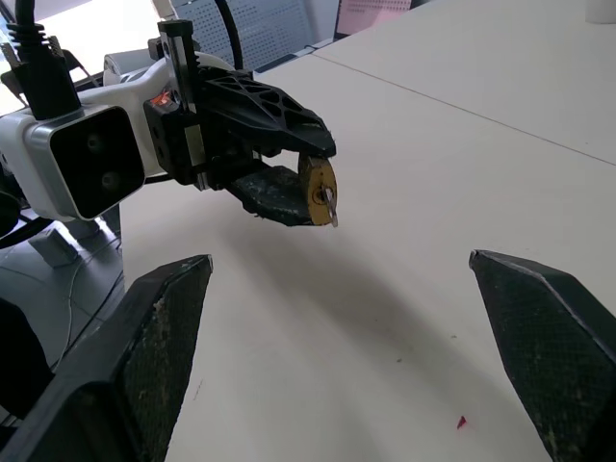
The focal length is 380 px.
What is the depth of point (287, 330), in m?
0.252
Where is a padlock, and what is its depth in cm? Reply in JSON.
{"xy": [318, 191], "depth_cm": 14.1}
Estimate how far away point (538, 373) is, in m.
0.072
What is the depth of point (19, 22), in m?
0.137
